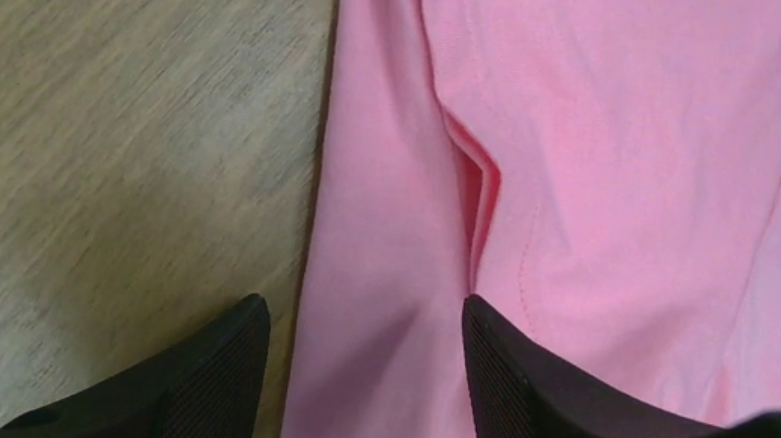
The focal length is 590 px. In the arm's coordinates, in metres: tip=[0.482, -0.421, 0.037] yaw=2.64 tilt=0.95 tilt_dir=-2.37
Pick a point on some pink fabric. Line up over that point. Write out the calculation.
Pink fabric: pixel (598, 104)
Where the gripper would land: (351, 293)
Error right in the picture: about 0.083 m
Error up in the picture: about 0.057 m
Picture right, in the arm's axes = (cos(yaw), sin(yaw)) = (cos(2.64), sin(2.64)) = (-0.877, 0.481)
Picture up, in the arm's axes = (-sin(yaw), cos(yaw)) = (-0.481, -0.877)
Move = error right * picture right + error up * picture up = 0.083 * (-0.877, 0.481) + 0.057 * (-0.481, -0.877) = (-0.100, -0.010) m
Goal = tip + move = (0.482, -0.421) + (-0.100, -0.010) = (0.382, -0.431) m
Distance to move = sqrt((-0.100)^2 + (-0.010)^2) = 0.100 m
Lined up already (within 0.02 m)? 0.100 >= 0.02, so no
